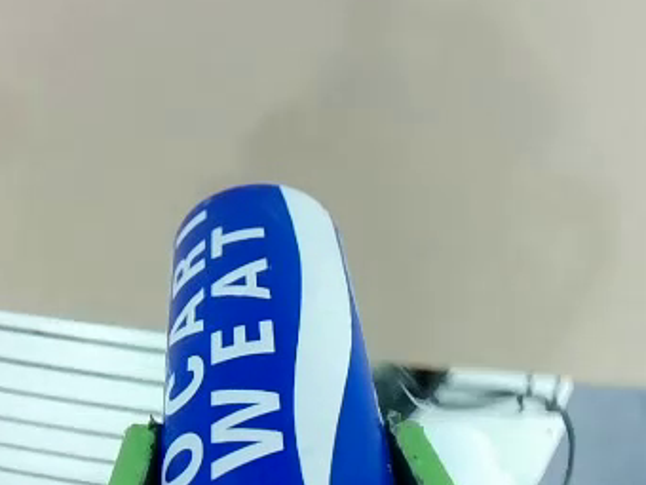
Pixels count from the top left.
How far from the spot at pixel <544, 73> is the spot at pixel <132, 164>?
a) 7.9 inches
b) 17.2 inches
a) 7.9 inches

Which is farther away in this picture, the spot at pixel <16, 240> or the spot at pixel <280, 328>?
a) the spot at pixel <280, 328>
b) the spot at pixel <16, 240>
b) the spot at pixel <16, 240>

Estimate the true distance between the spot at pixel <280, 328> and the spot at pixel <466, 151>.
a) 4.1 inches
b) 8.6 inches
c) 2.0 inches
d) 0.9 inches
b) 8.6 inches

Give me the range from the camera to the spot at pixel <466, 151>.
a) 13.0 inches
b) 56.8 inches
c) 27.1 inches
a) 13.0 inches

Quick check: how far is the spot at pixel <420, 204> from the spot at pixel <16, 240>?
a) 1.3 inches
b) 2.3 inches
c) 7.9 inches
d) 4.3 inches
c) 7.9 inches

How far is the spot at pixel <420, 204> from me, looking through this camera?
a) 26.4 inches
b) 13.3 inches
b) 13.3 inches

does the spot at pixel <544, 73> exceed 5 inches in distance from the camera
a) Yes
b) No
a) Yes

